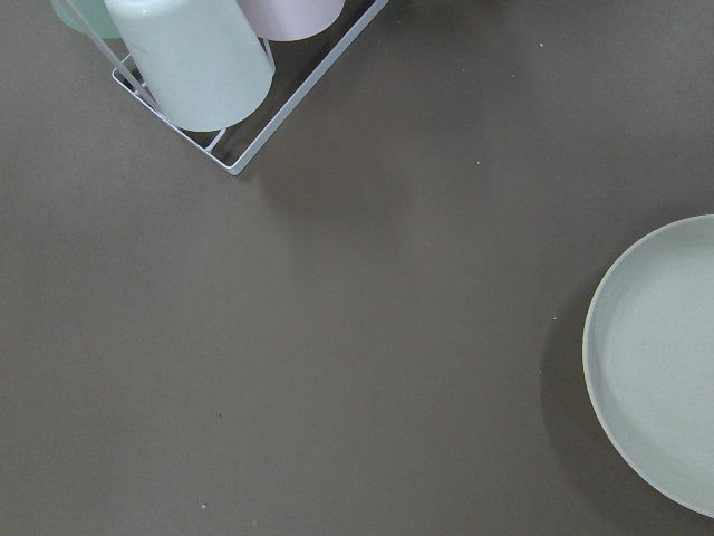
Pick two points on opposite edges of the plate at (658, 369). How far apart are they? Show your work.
True span ≈ 16.1 cm
Edges: (648, 235), (648, 482)
Span in pixels = 482 - 235 = 247 px
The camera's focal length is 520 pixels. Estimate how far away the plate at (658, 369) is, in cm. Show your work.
Depth = focal length × true span / span in pixels = 520 × 16.1 / 247 = 33.9 cm
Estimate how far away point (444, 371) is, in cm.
36.7
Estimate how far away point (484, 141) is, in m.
0.396
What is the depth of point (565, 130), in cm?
39.4
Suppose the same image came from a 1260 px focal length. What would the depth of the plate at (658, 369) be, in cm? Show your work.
Depth = focal length × true span / span in pixels = 1260 × 16.1 / 247 = 82.1 cm
